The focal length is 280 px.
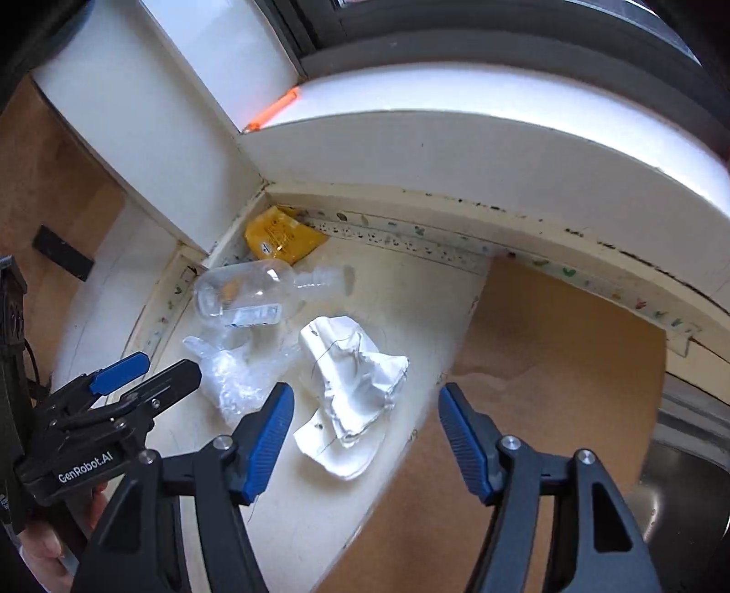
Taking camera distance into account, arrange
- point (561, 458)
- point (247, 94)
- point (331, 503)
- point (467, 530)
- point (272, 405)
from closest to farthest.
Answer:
point (561, 458) → point (272, 405) → point (467, 530) → point (331, 503) → point (247, 94)

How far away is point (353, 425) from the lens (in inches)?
5.90

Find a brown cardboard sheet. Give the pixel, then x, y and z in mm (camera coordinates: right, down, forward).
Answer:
[547, 365], at (114, 33, 147)

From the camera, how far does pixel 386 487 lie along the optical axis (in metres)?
0.151

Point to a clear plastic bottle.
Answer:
[246, 292]

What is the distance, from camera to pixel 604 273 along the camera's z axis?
5.51 inches

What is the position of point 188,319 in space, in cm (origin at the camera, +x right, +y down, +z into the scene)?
(-21.3, 0.8, 28.7)

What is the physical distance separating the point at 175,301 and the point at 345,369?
273 millimetres

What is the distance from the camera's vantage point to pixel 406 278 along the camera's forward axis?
0.215 metres

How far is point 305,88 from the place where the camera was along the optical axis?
214 millimetres

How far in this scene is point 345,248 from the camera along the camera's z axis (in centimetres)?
24.8

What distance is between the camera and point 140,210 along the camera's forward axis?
227 mm

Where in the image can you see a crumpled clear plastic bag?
(228,379)

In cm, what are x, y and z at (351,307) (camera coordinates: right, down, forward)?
(-1.1, -0.4, 22.0)

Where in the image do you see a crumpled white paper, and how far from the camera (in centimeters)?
[356,379], 16.2 centimeters

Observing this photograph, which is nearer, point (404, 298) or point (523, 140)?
point (523, 140)

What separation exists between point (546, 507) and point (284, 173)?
34.4 centimetres

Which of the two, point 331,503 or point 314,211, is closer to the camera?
point 331,503

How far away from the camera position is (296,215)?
286mm

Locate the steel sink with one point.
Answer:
[684, 456]

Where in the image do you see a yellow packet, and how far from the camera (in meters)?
(280, 235), 0.237 meters

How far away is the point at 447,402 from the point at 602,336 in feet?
0.439

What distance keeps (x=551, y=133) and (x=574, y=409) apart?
0.523ft
